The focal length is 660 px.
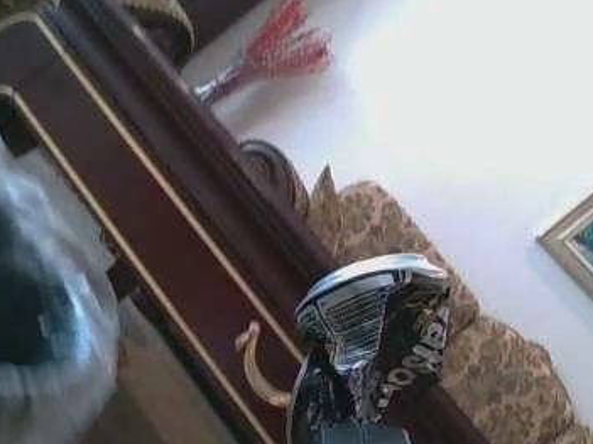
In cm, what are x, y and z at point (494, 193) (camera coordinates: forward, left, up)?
(292.0, -87.6, 12.5)

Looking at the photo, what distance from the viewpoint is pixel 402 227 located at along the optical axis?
2.667 meters

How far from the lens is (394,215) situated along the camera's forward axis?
268.3 cm

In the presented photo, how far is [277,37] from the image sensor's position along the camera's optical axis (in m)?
3.140

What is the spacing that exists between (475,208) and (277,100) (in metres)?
1.070

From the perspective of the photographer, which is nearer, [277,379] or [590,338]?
[277,379]

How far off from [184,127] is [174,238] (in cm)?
15.0

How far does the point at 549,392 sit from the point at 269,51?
1.934 metres

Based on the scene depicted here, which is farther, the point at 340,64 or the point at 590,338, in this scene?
the point at 340,64

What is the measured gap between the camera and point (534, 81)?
3.032m

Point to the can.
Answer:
(377, 324)

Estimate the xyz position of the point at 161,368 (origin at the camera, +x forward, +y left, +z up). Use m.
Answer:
(1.816, 0.372, -0.407)

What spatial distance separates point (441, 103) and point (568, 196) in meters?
0.710

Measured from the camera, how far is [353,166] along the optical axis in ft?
10.102

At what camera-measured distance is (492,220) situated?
288.7 centimetres

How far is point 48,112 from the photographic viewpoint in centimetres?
96.5

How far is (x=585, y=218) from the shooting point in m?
2.808

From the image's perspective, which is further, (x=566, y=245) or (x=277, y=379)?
(x=566, y=245)
